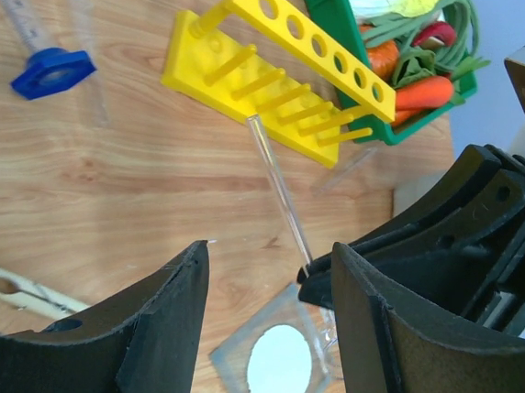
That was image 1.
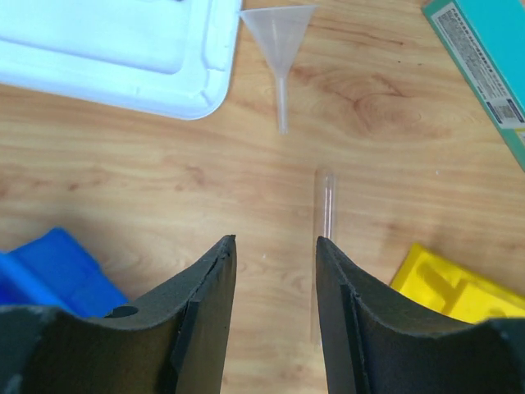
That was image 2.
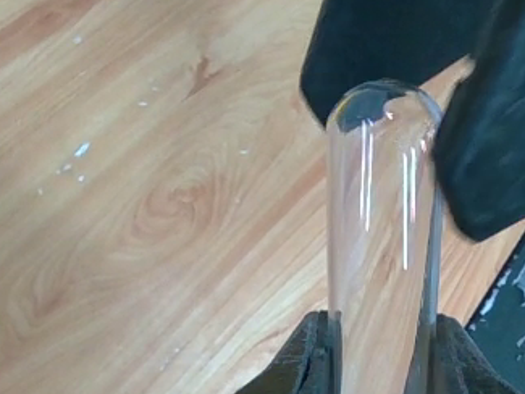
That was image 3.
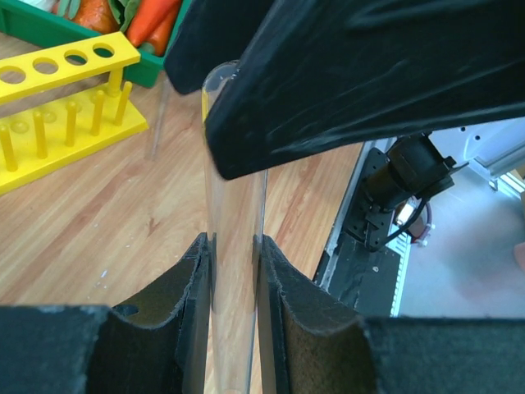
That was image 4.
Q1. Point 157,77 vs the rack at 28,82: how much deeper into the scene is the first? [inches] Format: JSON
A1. {"value_in": 7.7}

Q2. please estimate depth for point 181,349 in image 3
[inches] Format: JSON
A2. {"value_in": 12.9}

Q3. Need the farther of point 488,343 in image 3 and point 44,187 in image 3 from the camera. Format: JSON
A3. {"value": "point 488,343 in image 3"}

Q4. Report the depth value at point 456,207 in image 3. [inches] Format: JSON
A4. {"value_in": 3.3}

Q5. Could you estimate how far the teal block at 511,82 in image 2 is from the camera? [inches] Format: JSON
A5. {"value_in": 10.5}

